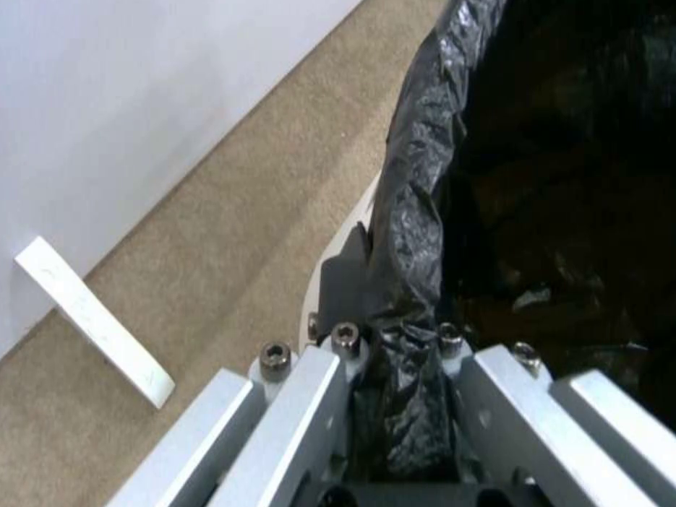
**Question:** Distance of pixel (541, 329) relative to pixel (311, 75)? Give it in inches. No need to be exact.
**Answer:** Roughly 19 inches.

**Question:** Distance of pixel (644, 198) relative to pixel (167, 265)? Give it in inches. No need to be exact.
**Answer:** Roughly 17 inches.

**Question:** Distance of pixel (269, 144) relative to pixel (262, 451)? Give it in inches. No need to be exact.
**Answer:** Roughly 19 inches.

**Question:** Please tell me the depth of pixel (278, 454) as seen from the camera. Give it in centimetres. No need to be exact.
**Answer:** Roughly 6 centimetres.

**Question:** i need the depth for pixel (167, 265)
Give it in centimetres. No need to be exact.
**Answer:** Roughly 42 centimetres.

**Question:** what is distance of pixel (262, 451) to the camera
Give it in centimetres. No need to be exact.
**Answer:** Roughly 6 centimetres.

